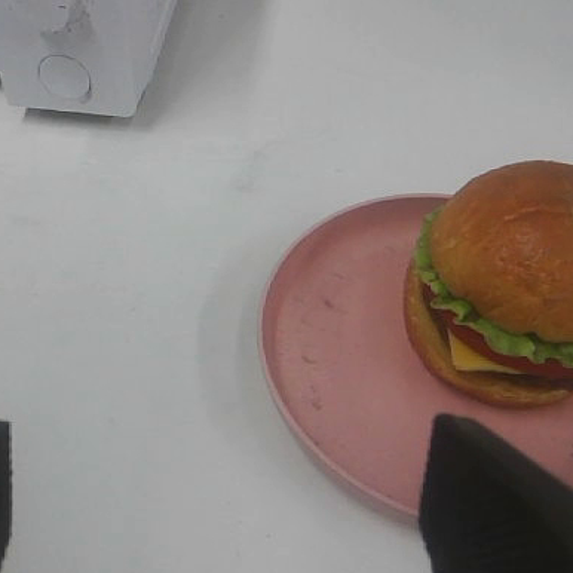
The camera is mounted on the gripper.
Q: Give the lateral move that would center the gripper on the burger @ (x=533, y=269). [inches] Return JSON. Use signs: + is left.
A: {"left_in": -5.8}
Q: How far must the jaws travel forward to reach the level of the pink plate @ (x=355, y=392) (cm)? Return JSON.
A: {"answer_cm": 24.8}
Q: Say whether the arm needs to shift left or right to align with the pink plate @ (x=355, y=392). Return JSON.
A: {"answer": "right"}
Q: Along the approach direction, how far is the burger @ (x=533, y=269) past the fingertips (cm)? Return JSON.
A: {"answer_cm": 21.4}
